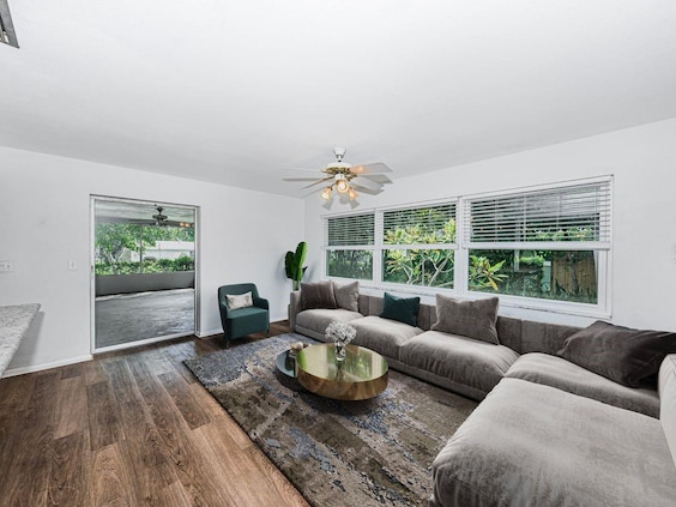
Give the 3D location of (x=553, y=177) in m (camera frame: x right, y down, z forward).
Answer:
(2.23, -0.78, 2.91)

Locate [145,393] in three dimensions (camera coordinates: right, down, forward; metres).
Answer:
(-1.81, 1.33, 2.79)

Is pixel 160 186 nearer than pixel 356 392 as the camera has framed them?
No

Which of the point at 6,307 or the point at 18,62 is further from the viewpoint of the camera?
the point at 6,307

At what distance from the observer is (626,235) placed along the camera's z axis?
8.22 feet

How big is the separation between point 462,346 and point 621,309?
1446mm

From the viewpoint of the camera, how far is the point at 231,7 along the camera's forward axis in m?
1.29

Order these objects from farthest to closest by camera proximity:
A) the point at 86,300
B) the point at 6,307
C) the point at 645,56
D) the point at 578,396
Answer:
the point at 86,300, the point at 6,307, the point at 578,396, the point at 645,56

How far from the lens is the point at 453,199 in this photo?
12.3 ft

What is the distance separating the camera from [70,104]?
2.20m

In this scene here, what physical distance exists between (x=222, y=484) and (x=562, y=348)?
287 cm

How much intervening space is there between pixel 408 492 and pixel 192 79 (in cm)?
279

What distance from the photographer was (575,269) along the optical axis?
2.88 m

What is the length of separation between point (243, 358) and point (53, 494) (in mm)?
1939

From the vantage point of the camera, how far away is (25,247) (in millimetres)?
3311

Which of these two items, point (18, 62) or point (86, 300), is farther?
point (86, 300)

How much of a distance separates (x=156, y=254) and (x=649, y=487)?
963 centimetres

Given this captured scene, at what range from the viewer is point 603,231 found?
106 inches

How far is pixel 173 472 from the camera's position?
1.81 meters

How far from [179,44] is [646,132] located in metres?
3.57

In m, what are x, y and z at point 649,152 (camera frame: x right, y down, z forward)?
(2.66, -0.86, 2.38)

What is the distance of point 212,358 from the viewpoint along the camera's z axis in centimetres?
356

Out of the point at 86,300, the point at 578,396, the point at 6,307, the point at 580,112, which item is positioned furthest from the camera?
the point at 86,300
